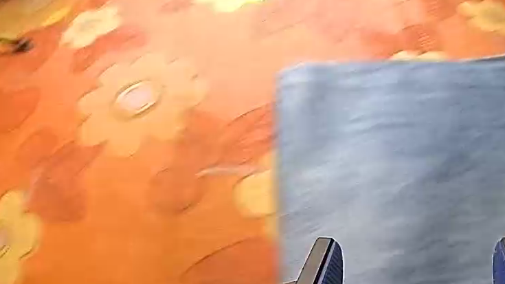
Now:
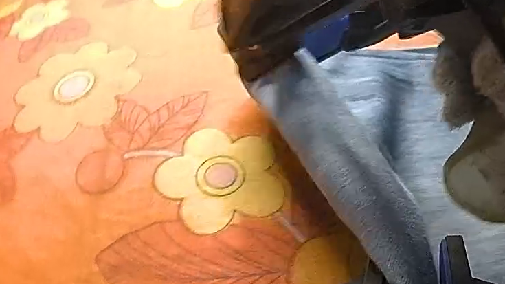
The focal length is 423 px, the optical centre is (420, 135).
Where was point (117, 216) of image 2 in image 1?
[199, 234]
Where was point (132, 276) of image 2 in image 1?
out of view
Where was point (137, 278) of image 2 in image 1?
out of view
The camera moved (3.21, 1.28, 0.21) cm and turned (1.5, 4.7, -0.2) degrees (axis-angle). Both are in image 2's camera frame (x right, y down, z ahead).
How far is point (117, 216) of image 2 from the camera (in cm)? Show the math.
Match in image 1: (199, 234)
Lens distortion: too large to triangulate
Estimated depth ≈ 18.3 cm
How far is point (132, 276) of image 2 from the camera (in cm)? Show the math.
Match in image 1: out of view, so can't triangulate
Estimated depth ≈ 16.4 cm
